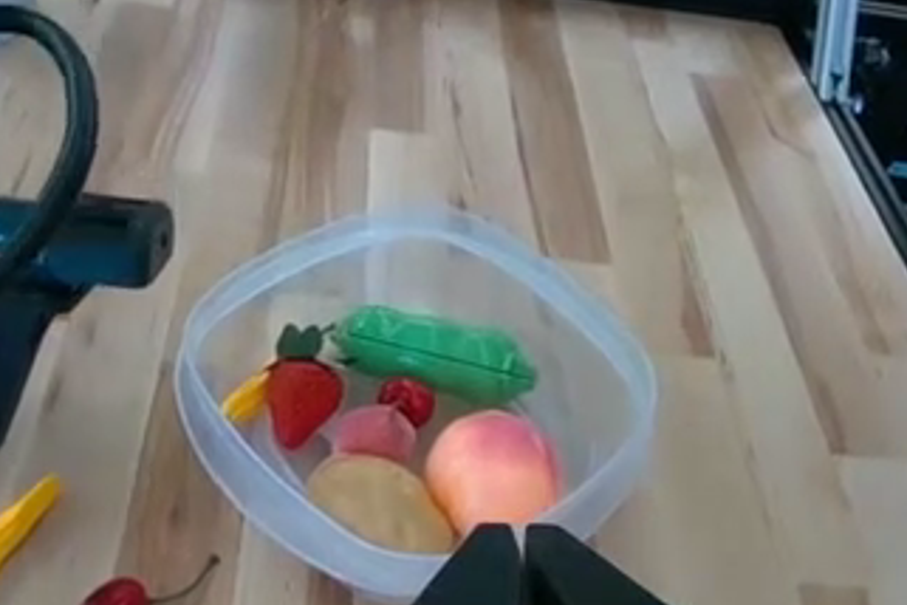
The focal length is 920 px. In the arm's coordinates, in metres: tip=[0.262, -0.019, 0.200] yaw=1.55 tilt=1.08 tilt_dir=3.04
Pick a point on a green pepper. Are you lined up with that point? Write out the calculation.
Green pepper: pixel (430, 346)
Going straight down, the gripper lands: below the image
Error right in the image ≈ 0.006 m
Error up in the image ≈ 0.222 m
Image right, in the arm's axes = (cos(yaw), sin(yaw)) = (cos(1.55), sin(1.55)) = (0.021, 1.000)
Image up, in the arm's axes = (-sin(yaw), cos(yaw)) = (-1.000, 0.021)
Move = error right · image right + error up · image up = 0.006 · (0.021, 1.000) + 0.222 · (-1.000, 0.021) = (-0.222, 0.011) m
Goal = tip + move = (0.262, -0.019) + (-0.222, 0.011) = (0.040, -0.008) m
Distance to move = √((-0.222)² + 0.011²) = 0.222 m
Lined up (within 0.02 m)? 0.222 ≥ 0.02, so no
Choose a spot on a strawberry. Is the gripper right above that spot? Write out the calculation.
Strawberry: pixel (303, 402)
Going straight down, the gripper lands: below the image
Error right in the image ≈ -0.043 m
Error up in the image ≈ 0.187 m
Image right, in the arm's axes = (cos(yaw), sin(yaw)) = (cos(1.55), sin(1.55)) = (0.021, 1.000)
Image up, in the arm's axes = (-sin(yaw), cos(yaw)) = (-1.000, 0.021)
Move = error right · image right + error up · image up = -0.043 · (0.021, 1.000) + 0.187 · (-1.000, 0.021) = (-0.188, -0.039) m
Goal = tip + move = (0.262, -0.019) + (-0.188, -0.039) = (0.074, -0.058) m
Distance to move = √((-0.188)² + (-0.039)²) = 0.192 m
Lined up (within 0.02 m)? 0.192 ≥ 0.02, so no
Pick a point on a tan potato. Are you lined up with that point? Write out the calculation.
Tan potato: pixel (368, 496)
Going straight down, the gripper lands: below the image
Error right in the image ≈ -0.015 m
Error up in the image ≈ 0.139 m
Image right, in the arm's axes = (cos(yaw), sin(yaw)) = (cos(1.55), sin(1.55)) = (0.021, 1.000)
Image up, in the arm's axes = (-sin(yaw), cos(yaw)) = (-1.000, 0.021)
Move = error right · image right + error up · image up = -0.015 · (0.021, 1.000) + 0.139 · (-1.000, 0.021) = (-0.139, -0.012) m
Goal = tip + move = (0.262, -0.019) + (-0.139, -0.012) = (0.123, -0.031) m
Distance to move = √((-0.139)² + (-0.012)²) = 0.140 m
Lined up (within 0.02 m)? 0.140 ≥ 0.02, so no
